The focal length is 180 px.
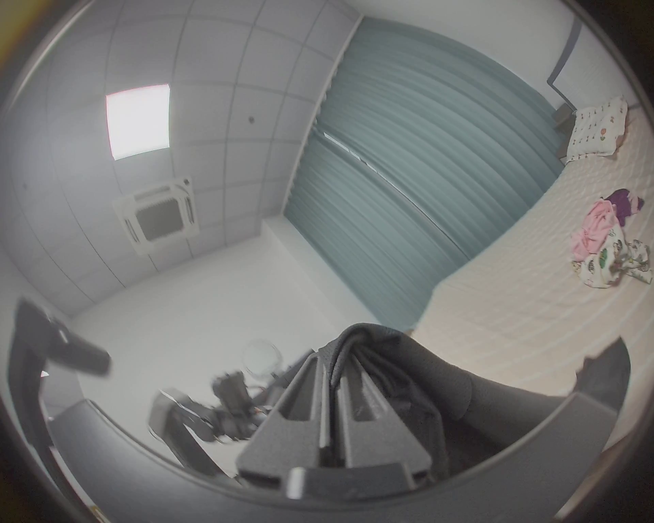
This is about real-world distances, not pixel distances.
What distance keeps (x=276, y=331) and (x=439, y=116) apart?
3185 millimetres

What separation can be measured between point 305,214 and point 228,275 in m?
1.63

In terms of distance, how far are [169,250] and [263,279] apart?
1515 millimetres

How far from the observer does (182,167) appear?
1.42 metres

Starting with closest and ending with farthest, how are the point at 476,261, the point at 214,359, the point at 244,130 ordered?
1. the point at 476,261
2. the point at 244,130
3. the point at 214,359

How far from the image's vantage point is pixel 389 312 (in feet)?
8.24

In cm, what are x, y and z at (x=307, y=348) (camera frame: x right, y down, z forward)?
(-26.7, 123.1, 234.6)

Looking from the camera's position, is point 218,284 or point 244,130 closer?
point 244,130

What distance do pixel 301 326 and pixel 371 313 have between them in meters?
1.13

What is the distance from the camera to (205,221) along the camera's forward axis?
2175 millimetres

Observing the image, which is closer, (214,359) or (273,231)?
(214,359)

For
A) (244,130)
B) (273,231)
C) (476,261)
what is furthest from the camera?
(273,231)

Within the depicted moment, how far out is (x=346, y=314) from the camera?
2.58 meters

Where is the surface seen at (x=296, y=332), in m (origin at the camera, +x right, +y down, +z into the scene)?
(-0.438, 1.033, 2.481)

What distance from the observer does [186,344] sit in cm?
179.8

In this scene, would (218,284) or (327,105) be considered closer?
(327,105)

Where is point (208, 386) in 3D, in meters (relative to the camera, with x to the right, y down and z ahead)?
(-1.439, 1.519, 1.612)

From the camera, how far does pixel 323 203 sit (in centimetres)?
257.8

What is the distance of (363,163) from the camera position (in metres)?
1.91

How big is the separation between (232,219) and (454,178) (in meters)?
2.94

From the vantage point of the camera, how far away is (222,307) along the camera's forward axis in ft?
7.46

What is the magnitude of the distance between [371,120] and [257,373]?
332.9 centimetres

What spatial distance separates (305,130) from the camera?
216.3 centimetres
